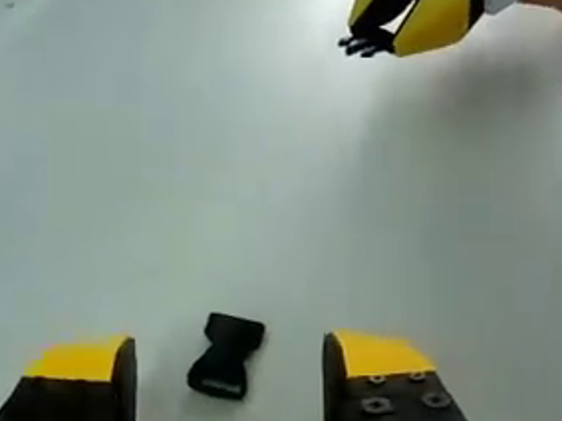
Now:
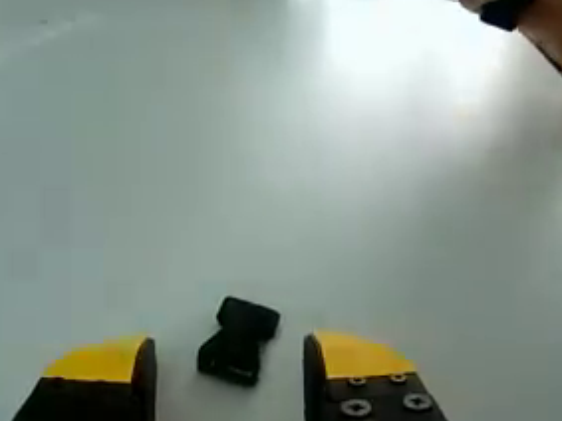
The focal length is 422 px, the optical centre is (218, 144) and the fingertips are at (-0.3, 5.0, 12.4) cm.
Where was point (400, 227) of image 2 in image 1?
[395, 197]
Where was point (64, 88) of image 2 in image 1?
[38, 81]
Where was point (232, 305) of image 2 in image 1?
[218, 320]
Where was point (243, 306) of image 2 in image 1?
[228, 321]
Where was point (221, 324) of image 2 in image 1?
[210, 340]
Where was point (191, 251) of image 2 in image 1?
[178, 253]
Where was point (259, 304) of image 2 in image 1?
[243, 318]
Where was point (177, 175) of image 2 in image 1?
[160, 165]
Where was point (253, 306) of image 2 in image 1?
[237, 320]
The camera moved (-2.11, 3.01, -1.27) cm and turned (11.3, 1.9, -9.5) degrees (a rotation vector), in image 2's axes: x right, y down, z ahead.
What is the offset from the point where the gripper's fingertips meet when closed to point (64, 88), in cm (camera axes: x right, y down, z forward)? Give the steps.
Same point in image 1: (38, 81)
Lens distortion: too large to triangulate
Depth by eye ≈ 30.1 cm
Right of the camera ≈ -11.6 cm
Down from the camera ≈ -4.2 cm
From the fingertips = (right, down, depth) - fingertips = (-11.6, -4.2, 30.1) - (-0.3, 5.0, 12.4) = (-11.3, -9.2, 17.7) cm
Is that point where the fingertips would close? no
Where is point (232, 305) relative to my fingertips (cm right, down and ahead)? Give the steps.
Same point in image 1: (218, 320)
Lens distortion: small
With the camera's turn undone = (218, 320) rotated by (-11.3, -1.9, 9.5) degrees = (163, 424)
Disparity in y = 424 - 305 = 119 px
Pixels from centre = 424 - 144 = 280 px
Depth = (focal length × move down - pixels from centre × move ahead) / disparity = (422 × 3.01 - 280 × (-1.27)) / 119 = (1270.22 - (-355.6)) / 119 = 1625.82 / 119 = 13.7 cm
Right of the camera ≈ 0.5 cm
Down from the camera ≈ 5.5 cm
From the fingertips = (right, down, depth) - fingertips = (0.5, 5.5, 13.7) - (-0.3, 5.0, 12.4) = (0.8, 0.5, 1.3) cm
Is that point where the fingertips would close? maybe
